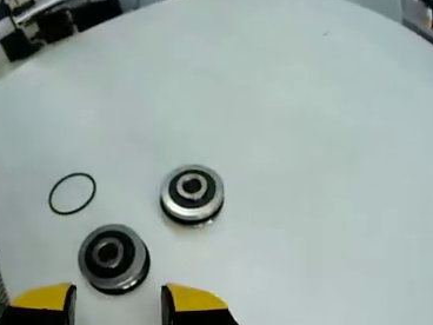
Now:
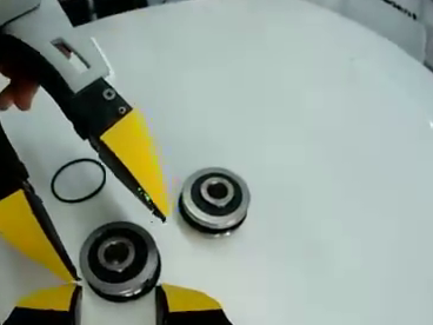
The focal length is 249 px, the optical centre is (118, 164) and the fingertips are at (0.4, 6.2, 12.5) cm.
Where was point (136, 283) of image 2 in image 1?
[129, 276]
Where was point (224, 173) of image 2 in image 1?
[197, 169]
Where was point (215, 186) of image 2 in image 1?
[190, 182]
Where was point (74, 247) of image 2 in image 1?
[73, 252]
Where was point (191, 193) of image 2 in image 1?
[168, 191]
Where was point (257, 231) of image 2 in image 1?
[235, 218]
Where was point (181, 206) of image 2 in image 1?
[162, 204]
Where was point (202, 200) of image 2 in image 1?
[179, 196]
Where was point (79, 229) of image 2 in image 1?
[76, 236]
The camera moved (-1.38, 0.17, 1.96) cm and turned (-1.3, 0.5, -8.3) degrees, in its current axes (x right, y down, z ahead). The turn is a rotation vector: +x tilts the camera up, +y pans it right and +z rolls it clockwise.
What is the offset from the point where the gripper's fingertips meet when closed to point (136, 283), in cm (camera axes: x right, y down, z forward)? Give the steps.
Match in image 1: (129, 276)
Lens distortion: too large to triangulate
Depth ≈ 11.1 cm
Right of the camera ≈ 0.9 cm
Down from the camera ≈ 5.8 cm
From the fingertips = (right, down, depth) - fingertips = (0.9, 5.8, 11.1) - (0.4, 6.2, 12.5) = (0.5, -0.4, -1.4) cm
Between the fingers? yes
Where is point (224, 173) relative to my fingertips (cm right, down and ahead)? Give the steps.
Match in image 1: (197, 169)
Lens distortion: too large to triangulate
Depth ≈ 14.4 cm
Right of the camera ≈ 6.5 cm
Down from the camera ≈ 0.6 cm
From the fingertips = (right, down, depth) - fingertips = (6.5, 0.6, 14.4) - (0.4, 6.2, 12.5) = (6.1, -5.6, 1.9) cm
Between the fingers? no
